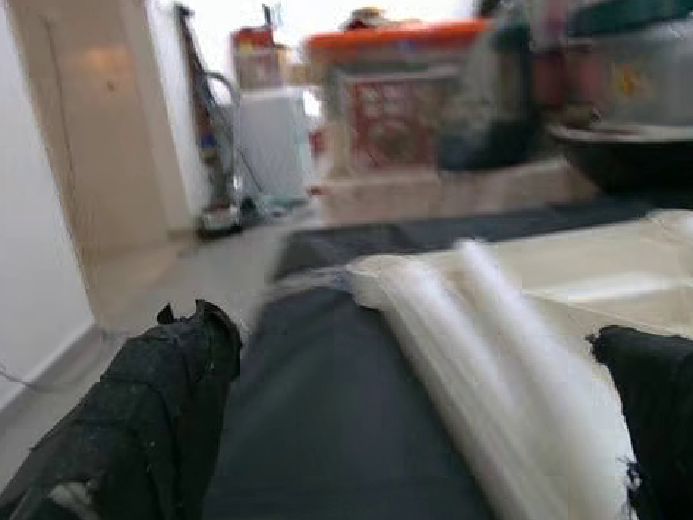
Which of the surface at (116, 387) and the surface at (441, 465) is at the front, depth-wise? surface at (116, 387)
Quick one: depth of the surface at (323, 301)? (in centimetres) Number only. 55.8
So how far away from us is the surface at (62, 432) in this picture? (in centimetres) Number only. 6.7
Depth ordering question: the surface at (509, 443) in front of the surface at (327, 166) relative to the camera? yes
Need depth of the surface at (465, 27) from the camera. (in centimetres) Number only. 100.7
